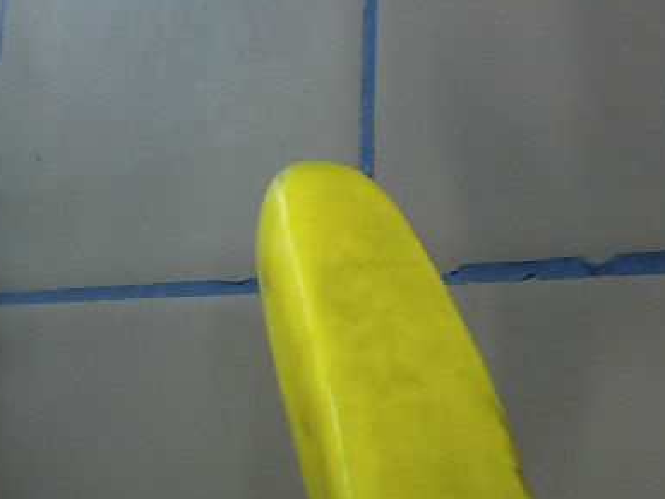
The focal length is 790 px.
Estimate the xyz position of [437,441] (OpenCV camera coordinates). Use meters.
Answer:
(0.018, 0.033, 0.132)

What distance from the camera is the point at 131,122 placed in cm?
58.4

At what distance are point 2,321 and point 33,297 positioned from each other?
4.4cm

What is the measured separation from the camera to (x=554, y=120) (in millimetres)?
377

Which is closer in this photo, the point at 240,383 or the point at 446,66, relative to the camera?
the point at 446,66

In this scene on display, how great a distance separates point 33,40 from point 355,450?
2.107 ft

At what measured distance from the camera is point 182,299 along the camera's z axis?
20.50 inches

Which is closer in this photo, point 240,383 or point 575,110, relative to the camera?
point 575,110

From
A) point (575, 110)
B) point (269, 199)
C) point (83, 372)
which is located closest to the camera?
point (269, 199)

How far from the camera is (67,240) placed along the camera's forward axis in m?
0.610

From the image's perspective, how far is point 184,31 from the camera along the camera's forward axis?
56.3cm

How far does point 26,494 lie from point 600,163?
0.476m

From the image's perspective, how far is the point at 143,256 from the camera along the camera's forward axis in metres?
0.552

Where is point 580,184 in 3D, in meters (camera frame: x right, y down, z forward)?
(0.115, -0.030, 0.363)

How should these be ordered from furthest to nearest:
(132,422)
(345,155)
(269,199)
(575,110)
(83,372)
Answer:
(83,372) > (132,422) > (345,155) > (575,110) > (269,199)

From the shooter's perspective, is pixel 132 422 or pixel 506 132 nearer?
pixel 506 132

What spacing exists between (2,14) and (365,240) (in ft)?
2.174

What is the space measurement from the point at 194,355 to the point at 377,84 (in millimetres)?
203

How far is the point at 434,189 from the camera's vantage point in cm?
41.3

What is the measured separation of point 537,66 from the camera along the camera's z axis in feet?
1.274

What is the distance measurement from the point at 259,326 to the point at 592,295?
0.204 metres

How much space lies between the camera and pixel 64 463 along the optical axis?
22.49 inches

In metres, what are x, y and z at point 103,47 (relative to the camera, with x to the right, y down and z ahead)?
(-0.170, -0.151, 0.620)
